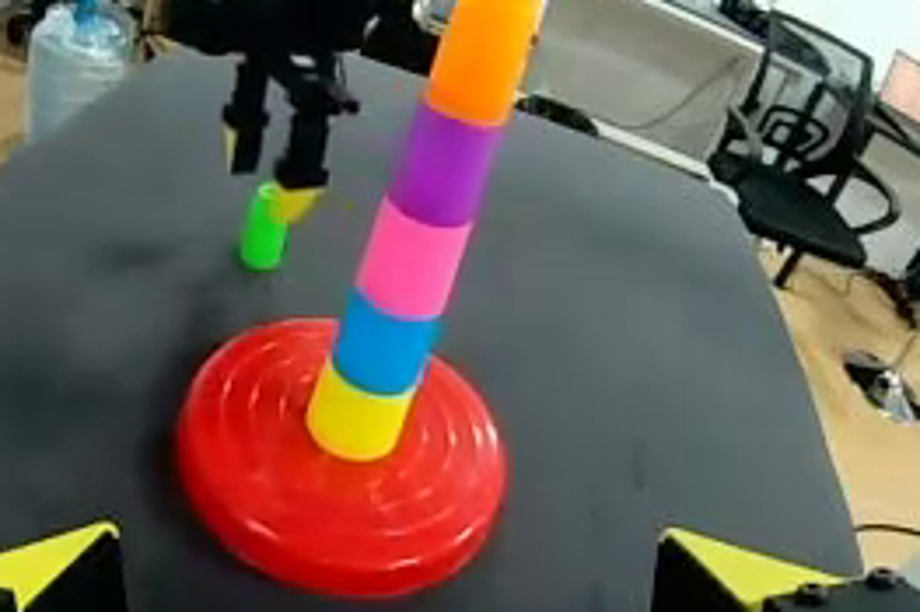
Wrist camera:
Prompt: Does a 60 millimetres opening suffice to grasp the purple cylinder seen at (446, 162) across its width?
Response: yes

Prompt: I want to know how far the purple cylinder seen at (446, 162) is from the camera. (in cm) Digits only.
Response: 27.1

